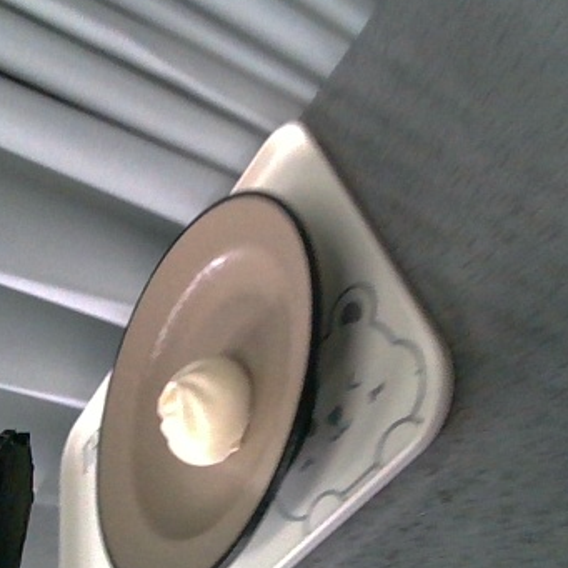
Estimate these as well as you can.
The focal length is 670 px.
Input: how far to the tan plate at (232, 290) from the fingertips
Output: 29.2 cm
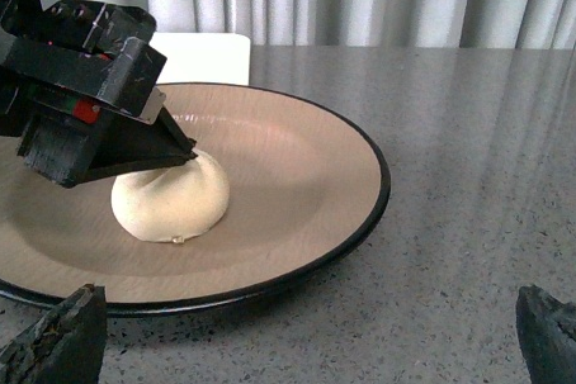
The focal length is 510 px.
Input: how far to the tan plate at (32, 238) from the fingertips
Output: 18.2 cm
